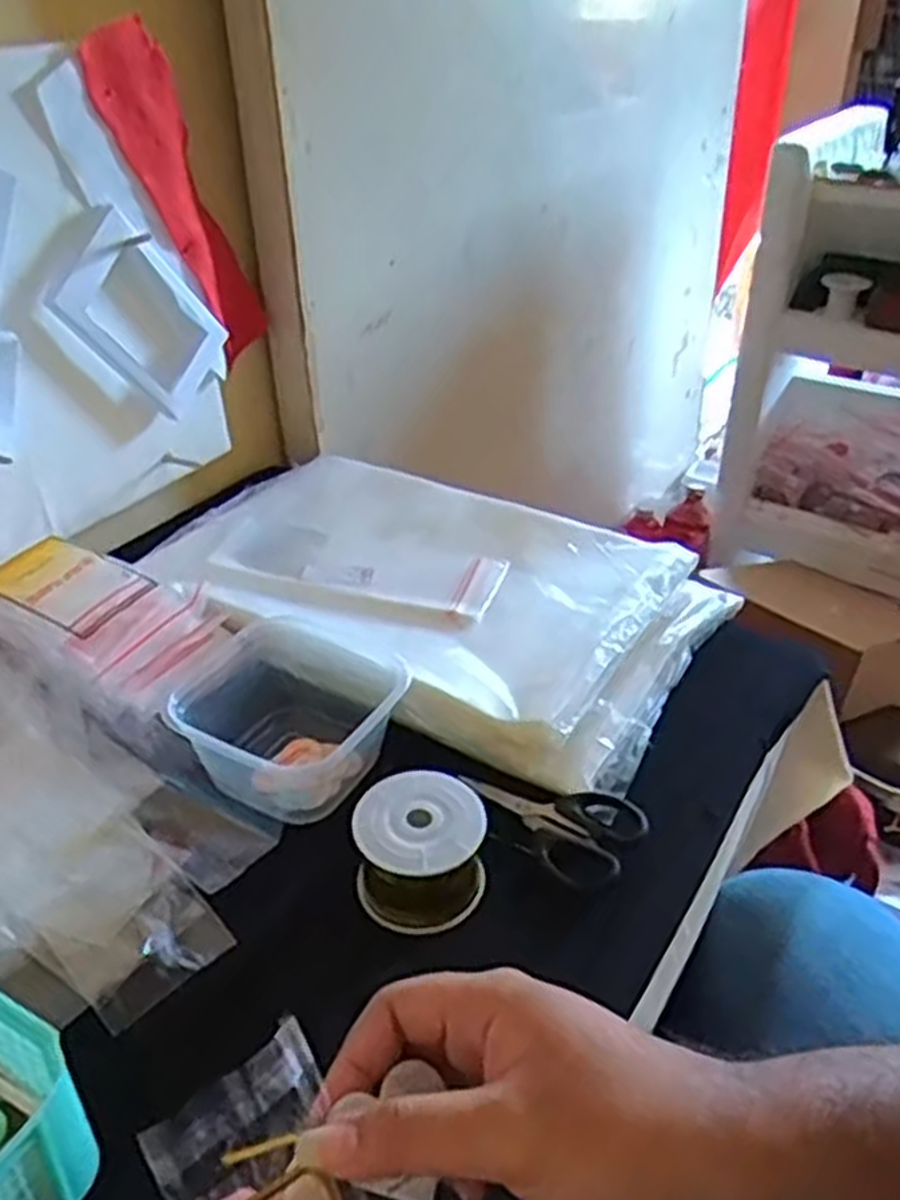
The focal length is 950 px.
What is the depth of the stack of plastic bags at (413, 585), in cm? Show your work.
Edges: (143, 557), (628, 788)
Real size ≈ 39.5 cm
Size in pixels = √((628 − 143)² + (788 − 557)²) = 537 px
Depth = focal length × real size / size in pixels = 950 × 39.5 / 537 = 69.9 cm
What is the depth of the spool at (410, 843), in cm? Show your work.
Edges: (419, 770), (419, 935)
Real size ≈ 8.6 cm
Size in pixels = 935 − 770 = 165 px
Depth = focal length × real size / size in pixels = 950 × 8.6 / 165 = 49.5 cm
